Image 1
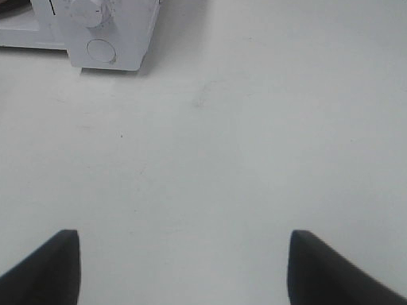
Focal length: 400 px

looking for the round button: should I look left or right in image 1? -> Left
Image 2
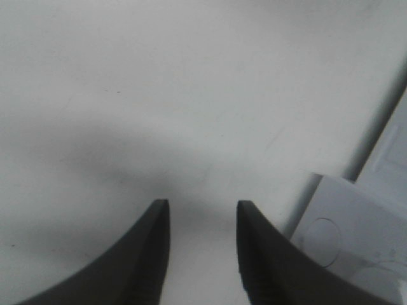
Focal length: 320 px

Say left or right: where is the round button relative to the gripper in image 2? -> Right
